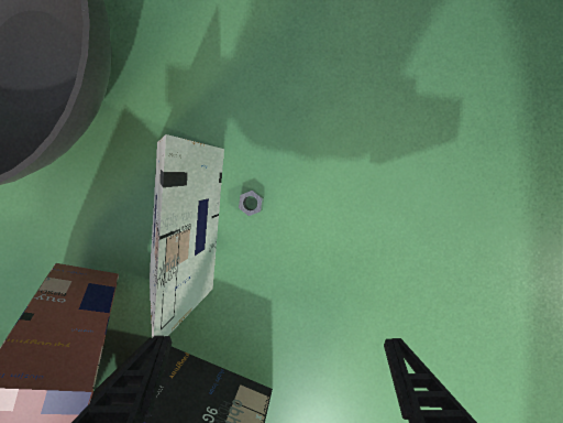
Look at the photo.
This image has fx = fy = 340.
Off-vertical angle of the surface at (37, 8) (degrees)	82
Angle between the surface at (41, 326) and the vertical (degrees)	0
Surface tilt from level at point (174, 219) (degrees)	90
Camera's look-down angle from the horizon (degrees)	81
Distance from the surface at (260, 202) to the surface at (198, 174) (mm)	43
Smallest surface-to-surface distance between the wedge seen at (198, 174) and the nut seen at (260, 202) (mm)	13
